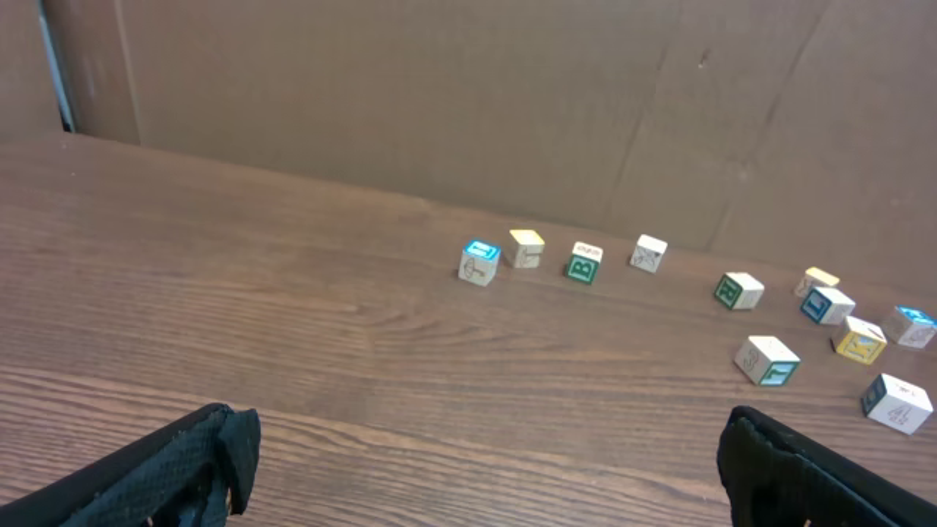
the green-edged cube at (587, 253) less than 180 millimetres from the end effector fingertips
No
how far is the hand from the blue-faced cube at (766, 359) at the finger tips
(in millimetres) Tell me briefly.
Estimated at 390 millimetres.
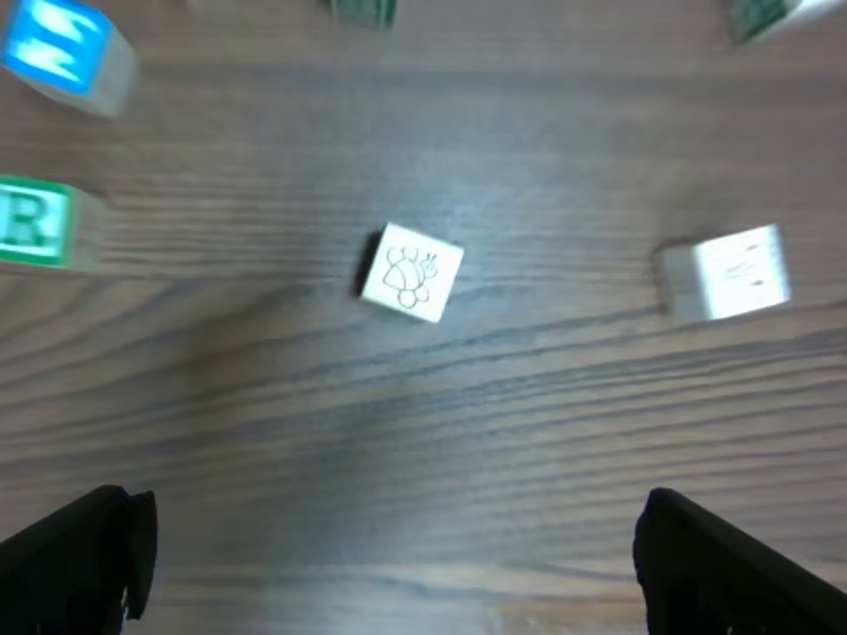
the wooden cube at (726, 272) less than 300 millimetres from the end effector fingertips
Yes
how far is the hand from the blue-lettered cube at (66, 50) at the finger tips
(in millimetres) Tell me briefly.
Estimated at 198 millimetres.
